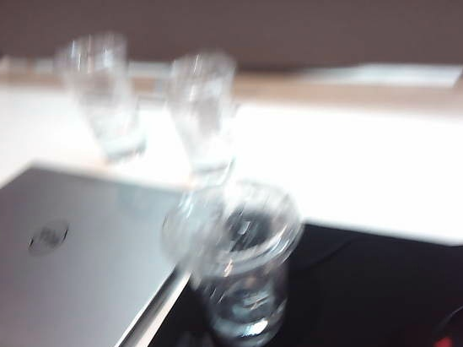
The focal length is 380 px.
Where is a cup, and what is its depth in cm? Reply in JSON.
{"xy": [232, 235], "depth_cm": 24.5}
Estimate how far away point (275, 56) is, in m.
0.674
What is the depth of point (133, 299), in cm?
33.4
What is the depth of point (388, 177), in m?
0.440
